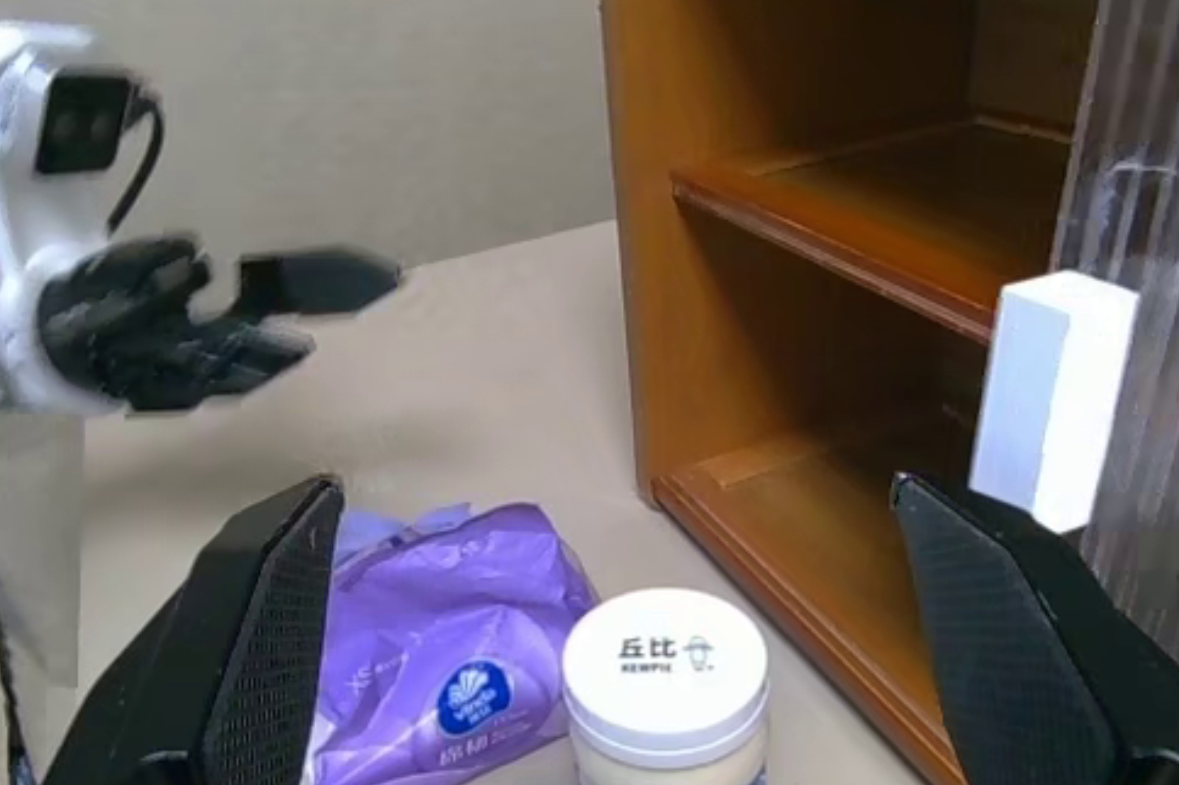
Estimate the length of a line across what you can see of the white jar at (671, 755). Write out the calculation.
Actual span ~ 4.6 cm
Opposite edges: (576, 755), (766, 755)
Apparent span = 766 - 576 = 190 px
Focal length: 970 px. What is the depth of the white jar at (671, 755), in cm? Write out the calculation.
Depth = focal length * actual span / apparent span = 970 * 4.6 / 190 = 23.5 cm
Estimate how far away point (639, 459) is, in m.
0.402
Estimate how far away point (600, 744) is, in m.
0.227
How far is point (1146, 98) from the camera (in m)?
0.164
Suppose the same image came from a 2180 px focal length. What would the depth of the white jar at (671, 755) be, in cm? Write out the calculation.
Depth = focal length * actual span / apparent span = 2180 * 4.6 / 190 = 52.8 cm
